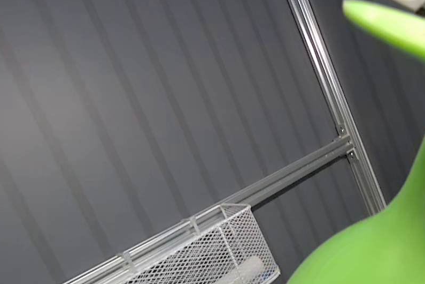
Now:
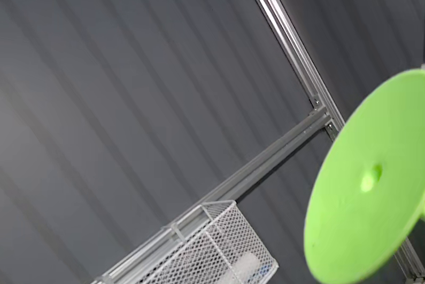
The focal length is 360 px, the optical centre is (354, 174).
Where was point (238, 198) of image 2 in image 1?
[254, 206]
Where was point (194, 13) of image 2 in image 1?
[243, 36]
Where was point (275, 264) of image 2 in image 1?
[277, 270]
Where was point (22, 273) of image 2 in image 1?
[56, 237]
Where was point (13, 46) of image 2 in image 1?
[88, 44]
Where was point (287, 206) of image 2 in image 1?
[300, 222]
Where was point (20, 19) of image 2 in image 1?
[98, 23]
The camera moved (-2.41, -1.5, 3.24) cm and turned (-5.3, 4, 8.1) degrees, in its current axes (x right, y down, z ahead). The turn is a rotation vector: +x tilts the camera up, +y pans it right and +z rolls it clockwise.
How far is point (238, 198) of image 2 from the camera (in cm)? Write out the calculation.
In image 1: (254, 206)
Lens distortion: small
Corrected for the turn = (254, 206) rotated by (5.3, -4, -8.1) degrees = (230, 189)
Disparity in y = 189 - 198 = -9 px, too small to triangulate
Depth by eye ≈ 62.3 cm
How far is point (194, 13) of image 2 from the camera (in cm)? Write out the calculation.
In image 1: (243, 36)
Lens distortion: small, but non-square pixels can throw off triangulation
Depth by eye ≈ 63.8 cm
